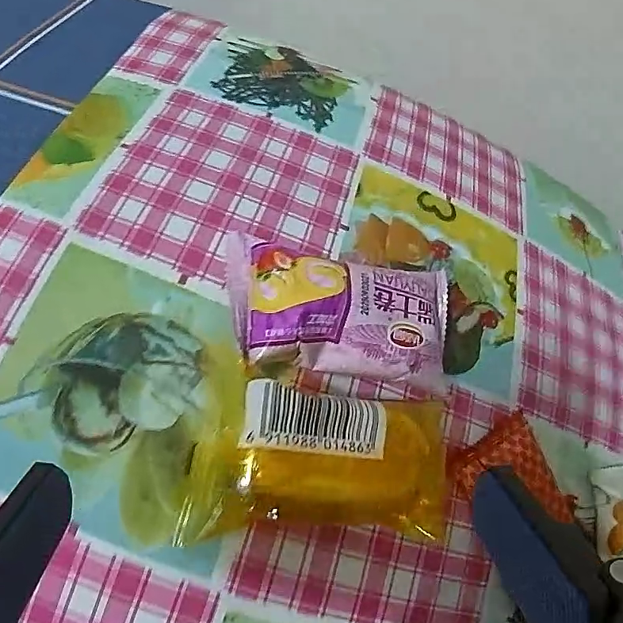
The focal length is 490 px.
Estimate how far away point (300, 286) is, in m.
0.189
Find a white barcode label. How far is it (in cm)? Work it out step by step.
Pixel: (281, 417)
Endpoints: (312, 452), (317, 395)
Size in the image = sqrt((317 - 312)^2 + (452 - 395)^2) = 57 px
Real size ≈ 1.9 cm
Distance from the camera = focal length * real size / size in the image = 490 * 1.9 / 57 = 16.3 cm
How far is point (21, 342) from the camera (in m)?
0.188
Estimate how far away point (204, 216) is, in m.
0.235
